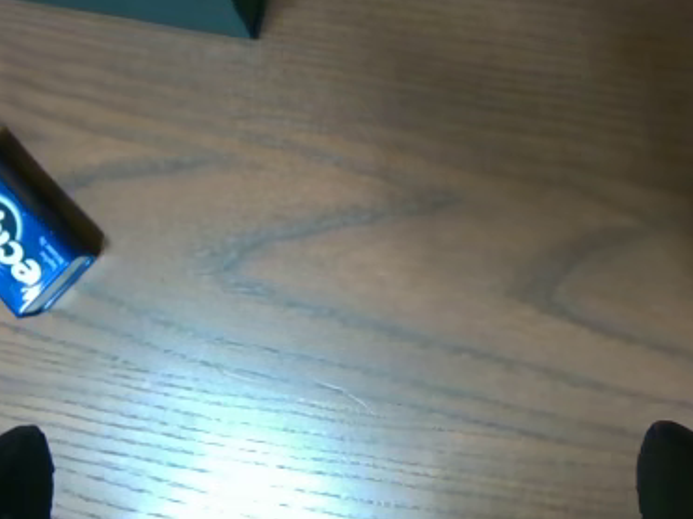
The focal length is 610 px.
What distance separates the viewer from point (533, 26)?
265mm

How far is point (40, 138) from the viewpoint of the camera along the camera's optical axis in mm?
274

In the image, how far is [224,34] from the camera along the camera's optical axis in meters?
0.270

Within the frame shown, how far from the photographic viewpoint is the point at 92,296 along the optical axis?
0.889 feet

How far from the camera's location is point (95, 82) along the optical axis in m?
0.274

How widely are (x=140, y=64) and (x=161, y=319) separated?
117 millimetres

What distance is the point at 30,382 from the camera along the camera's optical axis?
27.1cm

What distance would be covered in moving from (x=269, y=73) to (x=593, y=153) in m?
0.147

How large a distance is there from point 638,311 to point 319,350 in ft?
0.450

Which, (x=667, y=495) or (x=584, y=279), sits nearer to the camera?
(x=667, y=495)

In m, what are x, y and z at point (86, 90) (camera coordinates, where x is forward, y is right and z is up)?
(0.274, -0.119, 0.078)

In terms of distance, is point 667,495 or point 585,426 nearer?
point 667,495

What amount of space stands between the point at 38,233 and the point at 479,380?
0.196 metres

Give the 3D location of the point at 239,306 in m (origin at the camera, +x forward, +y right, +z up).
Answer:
(0.267, -0.047, -0.021)

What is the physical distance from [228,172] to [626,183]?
174 millimetres

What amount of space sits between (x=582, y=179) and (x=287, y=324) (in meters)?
0.142

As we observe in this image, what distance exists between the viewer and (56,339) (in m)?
0.271

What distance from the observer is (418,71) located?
0.874 ft

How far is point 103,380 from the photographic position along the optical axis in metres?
0.270

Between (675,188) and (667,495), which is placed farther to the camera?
(675,188)

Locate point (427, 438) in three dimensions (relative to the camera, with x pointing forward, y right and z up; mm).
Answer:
(261, 35, -77)
